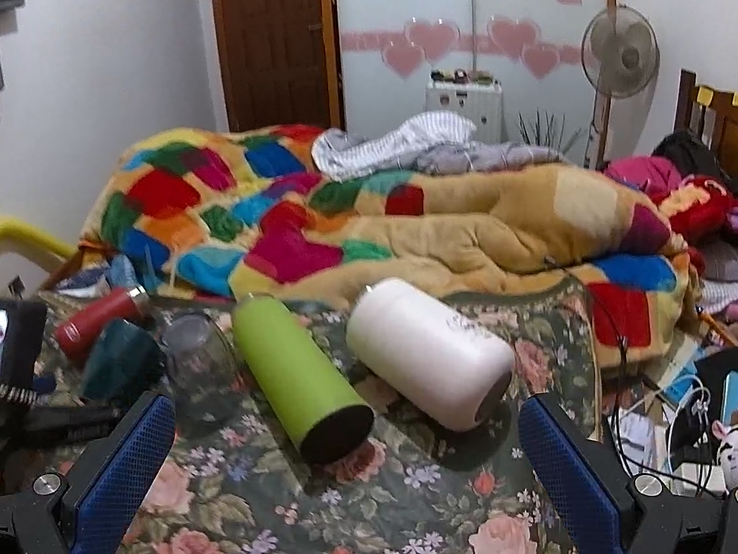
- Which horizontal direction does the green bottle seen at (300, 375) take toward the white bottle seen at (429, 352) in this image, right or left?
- right
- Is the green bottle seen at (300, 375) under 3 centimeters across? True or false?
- false
